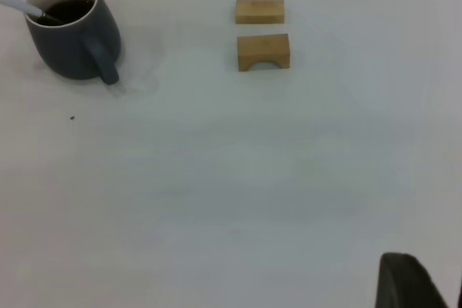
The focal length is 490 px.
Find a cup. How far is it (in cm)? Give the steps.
Pixel: (72, 32)
Edges: (38, 51), (113, 18)
Apparent size = sqrt((113 - 38)^2 + (51 - 18)^2) = 82 px
Physical size: about 9.2 cm
Depth = focal length * physical size / apparent size = 490 * 9.2 / 82 = 55.0 cm
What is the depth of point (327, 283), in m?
0.472
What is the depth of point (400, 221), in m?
0.503
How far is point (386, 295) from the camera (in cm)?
11.2
